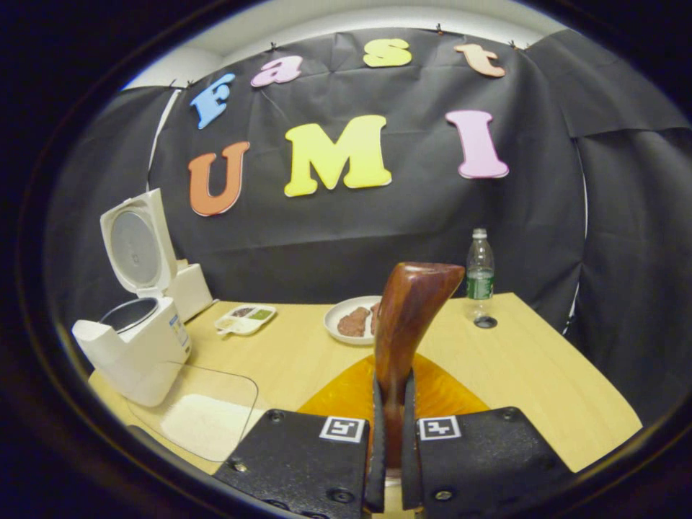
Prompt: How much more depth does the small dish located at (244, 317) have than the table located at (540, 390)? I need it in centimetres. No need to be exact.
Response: 40

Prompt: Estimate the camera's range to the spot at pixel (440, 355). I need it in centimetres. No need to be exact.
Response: 34

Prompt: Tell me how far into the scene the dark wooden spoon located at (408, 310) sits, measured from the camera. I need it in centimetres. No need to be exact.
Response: 8

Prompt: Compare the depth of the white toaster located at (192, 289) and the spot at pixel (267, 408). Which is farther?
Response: white toaster located at (192, 289)

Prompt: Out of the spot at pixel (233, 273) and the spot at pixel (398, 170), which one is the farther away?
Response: spot at pixel (233, 273)

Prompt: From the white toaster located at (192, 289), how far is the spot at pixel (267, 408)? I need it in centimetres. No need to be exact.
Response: 53

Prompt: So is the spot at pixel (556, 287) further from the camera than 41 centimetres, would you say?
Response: Yes.

